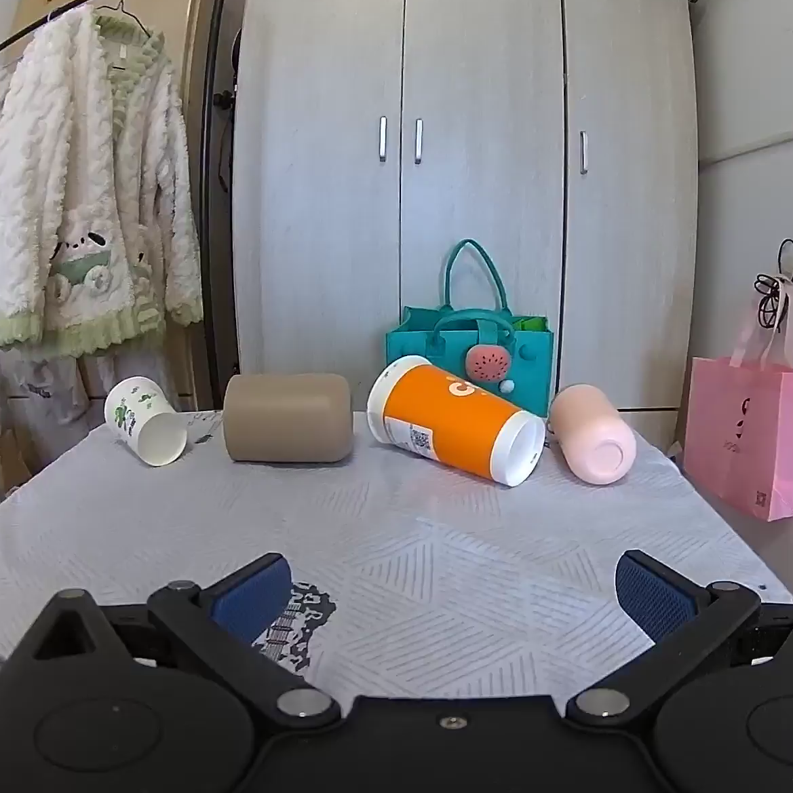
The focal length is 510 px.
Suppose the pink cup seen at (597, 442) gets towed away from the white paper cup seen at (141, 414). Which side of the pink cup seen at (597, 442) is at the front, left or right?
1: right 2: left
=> 1: right
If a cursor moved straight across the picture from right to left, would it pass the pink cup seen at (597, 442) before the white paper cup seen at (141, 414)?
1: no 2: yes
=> 2: yes
